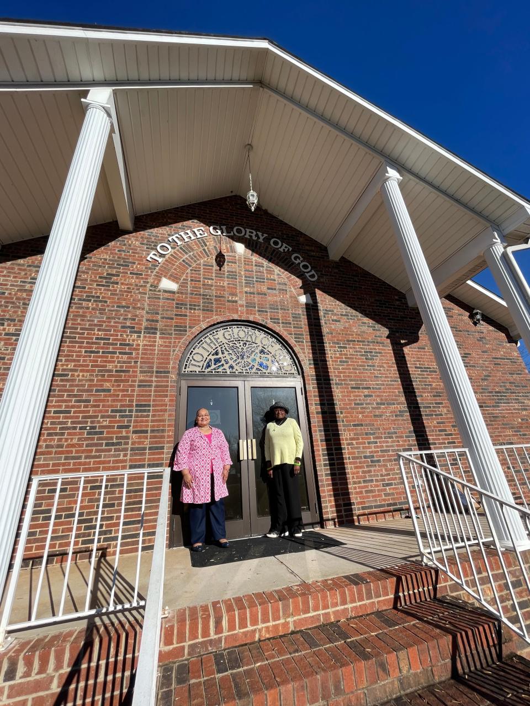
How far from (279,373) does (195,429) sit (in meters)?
1.63

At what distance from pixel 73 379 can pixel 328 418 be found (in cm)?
352

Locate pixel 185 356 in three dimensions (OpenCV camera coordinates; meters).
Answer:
(-1.14, 0.04, 4.46)

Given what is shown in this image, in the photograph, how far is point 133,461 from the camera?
373 cm

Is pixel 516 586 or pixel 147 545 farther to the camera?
pixel 147 545

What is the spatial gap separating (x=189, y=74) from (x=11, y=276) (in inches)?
139

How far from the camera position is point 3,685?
1577 mm

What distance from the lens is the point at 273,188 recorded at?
5.74 metres

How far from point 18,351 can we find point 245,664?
2.51 m

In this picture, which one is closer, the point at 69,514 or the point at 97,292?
the point at 69,514

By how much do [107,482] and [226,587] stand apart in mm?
1993

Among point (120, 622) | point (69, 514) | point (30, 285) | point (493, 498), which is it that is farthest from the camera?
point (30, 285)

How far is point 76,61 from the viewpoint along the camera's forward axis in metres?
3.19

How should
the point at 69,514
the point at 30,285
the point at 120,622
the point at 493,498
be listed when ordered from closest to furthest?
1. the point at 120,622
2. the point at 493,498
3. the point at 69,514
4. the point at 30,285

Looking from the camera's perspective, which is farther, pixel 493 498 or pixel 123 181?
pixel 123 181

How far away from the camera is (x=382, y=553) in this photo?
9.53 ft

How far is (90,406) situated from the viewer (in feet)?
12.6

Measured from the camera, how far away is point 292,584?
2279 millimetres

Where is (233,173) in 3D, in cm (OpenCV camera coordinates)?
(-57, -326, 563)

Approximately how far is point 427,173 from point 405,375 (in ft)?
10.5

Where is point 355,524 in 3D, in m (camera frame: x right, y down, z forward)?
(1.24, 2.35, 4.23)

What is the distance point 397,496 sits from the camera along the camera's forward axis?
4598 millimetres

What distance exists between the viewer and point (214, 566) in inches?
110
